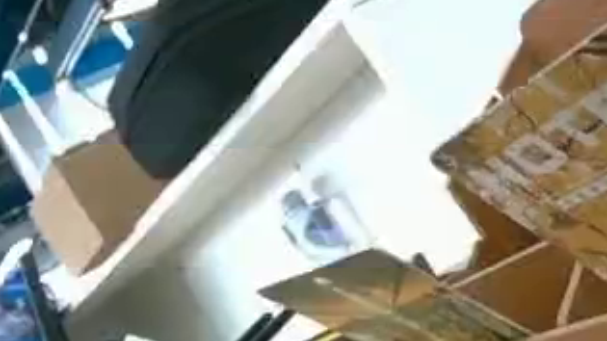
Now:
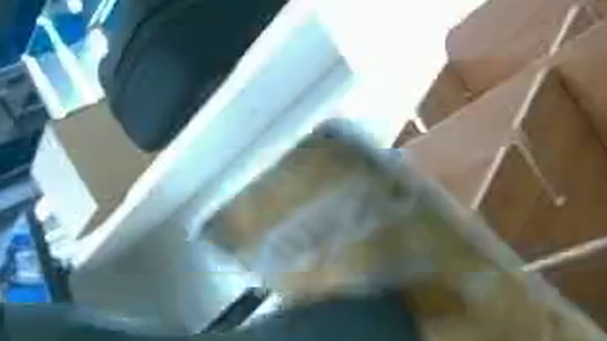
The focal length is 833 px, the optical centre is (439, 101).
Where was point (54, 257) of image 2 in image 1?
[51, 298]
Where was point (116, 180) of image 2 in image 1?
[121, 213]
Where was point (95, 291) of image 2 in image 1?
[92, 334]
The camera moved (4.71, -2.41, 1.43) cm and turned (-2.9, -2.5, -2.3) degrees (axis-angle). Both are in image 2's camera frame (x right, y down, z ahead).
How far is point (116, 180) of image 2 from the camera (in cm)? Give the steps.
In image 1: (121, 213)
Lens distortion: small
Corrected for the turn = (121, 213) rotated by (2.9, 2.5, 2.3) degrees = (160, 157)
Parallax in x = 160 - 116 = 44 px
Pixels from centre = 160 - 439 = -279 px
Depth = (focal length · move right - pixels from centre · move ahead) / parallax = (833 · 4.71 - (-279) · 1.43) / 44 = (3923.43 - (-398.97)) / 44 = 4322.4 / 44 = 98.2 cm
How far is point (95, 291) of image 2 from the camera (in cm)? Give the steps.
In image 1: (92, 334)
Lens distortion: small
Corrected for the turn = (92, 334) rotated by (2.9, 2.5, 2.3) degrees = (130, 273)
Parallax in x = 130 - 95 = 35 px
Pixels from centre = 130 - 439 = -309 px
Depth = (focal length · move right - pixels from centre · move ahead) / parallax = (833 · 4.71 - (-309) · 1.43) / 35 = (3923.43 - (-441.87)) / 35 = 4365.3 / 35 = 124.7 cm
